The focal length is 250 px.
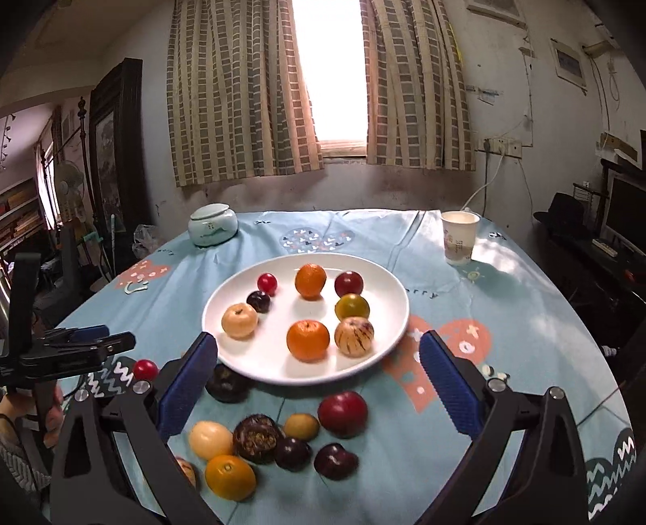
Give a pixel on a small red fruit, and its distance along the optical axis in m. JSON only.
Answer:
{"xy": [145, 370], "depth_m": 0.214}

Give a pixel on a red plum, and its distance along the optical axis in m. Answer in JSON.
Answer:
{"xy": [342, 412], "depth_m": 0.165}

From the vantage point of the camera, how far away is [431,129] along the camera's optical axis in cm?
76.6

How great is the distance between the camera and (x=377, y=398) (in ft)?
0.667

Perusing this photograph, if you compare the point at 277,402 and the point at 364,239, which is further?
the point at 364,239

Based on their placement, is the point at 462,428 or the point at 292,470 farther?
the point at 292,470

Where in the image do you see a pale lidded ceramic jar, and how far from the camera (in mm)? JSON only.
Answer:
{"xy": [212, 224], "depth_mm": 568}

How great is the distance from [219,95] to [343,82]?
650 mm

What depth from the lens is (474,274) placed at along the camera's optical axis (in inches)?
13.93

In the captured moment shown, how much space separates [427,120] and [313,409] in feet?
3.162

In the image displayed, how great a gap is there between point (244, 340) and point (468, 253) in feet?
1.264

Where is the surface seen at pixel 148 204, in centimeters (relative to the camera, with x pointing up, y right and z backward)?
(41.9, -121.4, -142.4)

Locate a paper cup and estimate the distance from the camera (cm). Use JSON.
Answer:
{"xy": [459, 238], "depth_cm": 37.5}

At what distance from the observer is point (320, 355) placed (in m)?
0.241

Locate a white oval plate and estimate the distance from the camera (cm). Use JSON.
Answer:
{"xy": [283, 364], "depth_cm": 24.6}

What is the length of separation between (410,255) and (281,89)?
92.4cm

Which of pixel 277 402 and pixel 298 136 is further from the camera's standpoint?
pixel 298 136

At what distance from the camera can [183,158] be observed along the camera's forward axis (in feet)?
3.867

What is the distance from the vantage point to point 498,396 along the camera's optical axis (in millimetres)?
55

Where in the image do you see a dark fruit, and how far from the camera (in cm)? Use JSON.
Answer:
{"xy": [257, 438], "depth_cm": 15.5}

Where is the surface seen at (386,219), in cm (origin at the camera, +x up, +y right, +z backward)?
(11.4, 16.9, -60.8)

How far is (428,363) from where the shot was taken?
3.90 inches

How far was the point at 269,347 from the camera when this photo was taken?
10.60 inches
